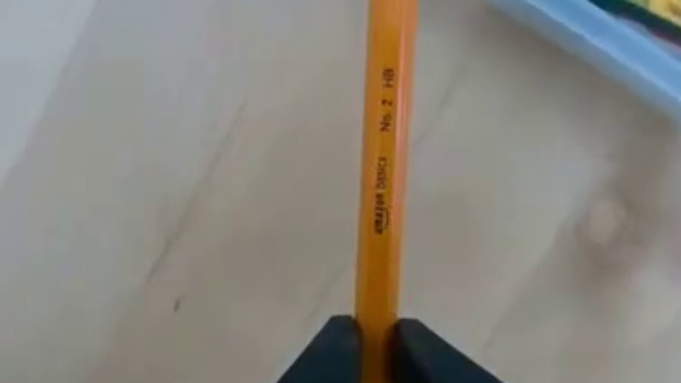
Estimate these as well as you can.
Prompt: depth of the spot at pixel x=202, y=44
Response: 15.9 cm

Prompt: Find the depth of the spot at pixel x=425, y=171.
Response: 16.5 cm

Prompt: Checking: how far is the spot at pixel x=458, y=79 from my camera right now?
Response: 16.3 cm

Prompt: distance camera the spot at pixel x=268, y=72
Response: 16.1 cm

